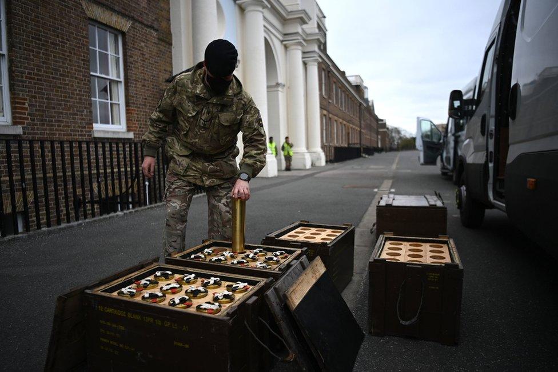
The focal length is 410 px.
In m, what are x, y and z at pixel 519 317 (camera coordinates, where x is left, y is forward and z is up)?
(-1.78, 3.03, -0.97)

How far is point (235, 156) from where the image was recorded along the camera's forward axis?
11.8 feet

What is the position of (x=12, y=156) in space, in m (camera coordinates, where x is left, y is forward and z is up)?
(4.61, 7.10, 0.50)

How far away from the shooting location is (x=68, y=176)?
8.27 meters

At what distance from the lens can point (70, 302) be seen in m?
1.99

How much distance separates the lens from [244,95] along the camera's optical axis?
3.29 meters

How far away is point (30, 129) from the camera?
24.6ft

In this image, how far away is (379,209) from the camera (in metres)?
4.92

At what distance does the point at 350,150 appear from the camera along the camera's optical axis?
3862 centimetres

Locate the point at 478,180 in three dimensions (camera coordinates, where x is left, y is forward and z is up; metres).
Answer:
(-2.57, 5.28, 0.07)

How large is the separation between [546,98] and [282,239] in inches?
84.2

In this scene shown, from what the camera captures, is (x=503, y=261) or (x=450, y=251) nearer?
(x=450, y=251)

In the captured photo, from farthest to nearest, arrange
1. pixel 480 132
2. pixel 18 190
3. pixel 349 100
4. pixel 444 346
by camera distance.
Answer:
pixel 349 100 → pixel 18 190 → pixel 480 132 → pixel 444 346

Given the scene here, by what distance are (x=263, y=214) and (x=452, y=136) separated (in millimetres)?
7766

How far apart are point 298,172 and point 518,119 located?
16.0 metres

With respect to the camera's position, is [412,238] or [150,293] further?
[412,238]

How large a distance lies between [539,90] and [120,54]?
9.27 meters

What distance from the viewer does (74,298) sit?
2.01 m

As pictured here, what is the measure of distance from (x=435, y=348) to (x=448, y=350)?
73 millimetres

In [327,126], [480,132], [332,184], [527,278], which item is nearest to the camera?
[527,278]

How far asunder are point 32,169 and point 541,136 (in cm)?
644

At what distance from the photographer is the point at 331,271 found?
3207 millimetres

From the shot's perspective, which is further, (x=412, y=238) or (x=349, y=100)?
(x=349, y=100)
